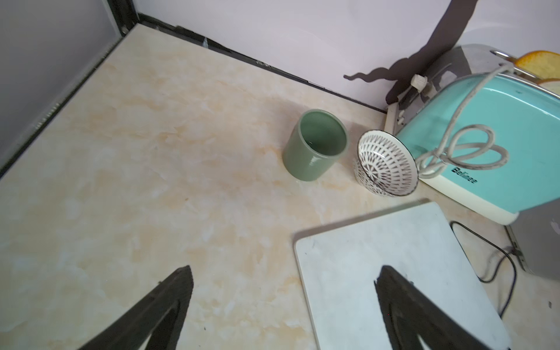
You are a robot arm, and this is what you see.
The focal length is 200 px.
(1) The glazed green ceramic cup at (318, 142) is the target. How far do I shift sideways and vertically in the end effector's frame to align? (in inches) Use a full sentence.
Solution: The alignment correction needed for the glazed green ceramic cup at (318, 142) in the tool frame is 2.4 in right and 0.9 in down.
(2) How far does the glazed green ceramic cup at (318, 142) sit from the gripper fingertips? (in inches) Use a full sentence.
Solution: Distance from the claw tips to the glazed green ceramic cup at (318, 142) is estimated at 10.2 in.
